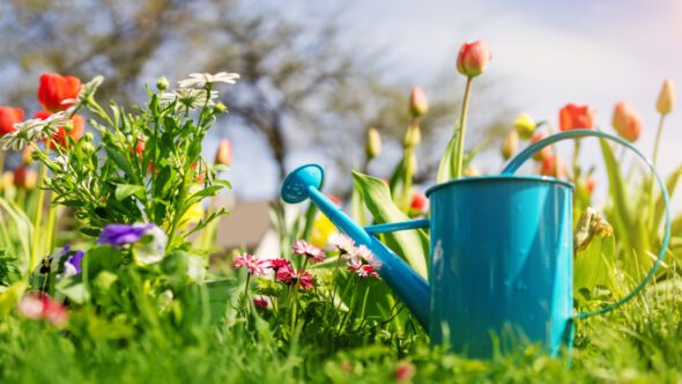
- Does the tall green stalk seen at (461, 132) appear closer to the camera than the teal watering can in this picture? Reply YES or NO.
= NO
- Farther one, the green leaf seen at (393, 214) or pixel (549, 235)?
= green leaf seen at (393, 214)
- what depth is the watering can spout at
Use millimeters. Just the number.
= 1081
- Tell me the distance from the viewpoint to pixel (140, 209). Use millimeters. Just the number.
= 1104
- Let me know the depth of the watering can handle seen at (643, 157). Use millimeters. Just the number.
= 994
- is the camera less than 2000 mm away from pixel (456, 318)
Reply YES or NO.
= YES
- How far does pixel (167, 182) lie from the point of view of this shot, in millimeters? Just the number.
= 1089
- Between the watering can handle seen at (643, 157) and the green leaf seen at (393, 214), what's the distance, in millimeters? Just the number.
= 335
